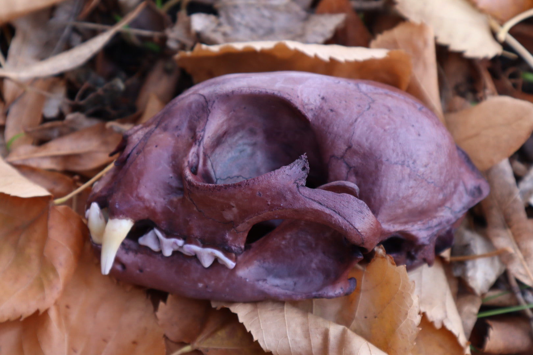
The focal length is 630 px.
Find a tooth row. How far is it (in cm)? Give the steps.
Position in the image: (149, 239)
Opposite edges: (88, 227), (234, 262)
Span in the image = √((234 − 88)² + (262 − 227)²) = 150 px
Physical span ≈ 3.2 cm
Depth = focal length × physical span ÷ span in the image = 630 × 3.2 ÷ 150 = 13.4 cm
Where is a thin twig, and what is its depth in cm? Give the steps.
Position in the image: (108, 27)
Opposite edges: (58, 22), (165, 35)
Span in the image = √((165 − 58)² + (35 − 22)²) = 108 px
Physical span ≈ 3.2 cm
Depth = focal length × physical span ÷ span in the image = 630 × 3.2 ÷ 108 = 18.7 cm
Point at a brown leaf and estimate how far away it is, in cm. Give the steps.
Position in the image: (297, 60)
Opposite edges: (176, 57), (409, 65)
Span in the image = √((409 − 176)² + (65 − 57)²) = 233 px
Physical span ≈ 6.2 cm
Depth = focal length × physical span ÷ span in the image = 630 × 6.2 ÷ 233 = 16.8 cm
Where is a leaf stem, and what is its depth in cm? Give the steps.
Position in the image: (84, 185)
Opposite edges: (54, 203), (114, 164)
Span in the image = √((114 − 54)² + (203 − 164)²) = 72 px
Physical span ≈ 1.8 cm
Depth = focal length × physical span ÷ span in the image = 630 × 1.8 ÷ 72 = 15.8 cm
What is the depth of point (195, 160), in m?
0.131
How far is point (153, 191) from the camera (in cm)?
13.2
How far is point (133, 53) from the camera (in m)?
0.197
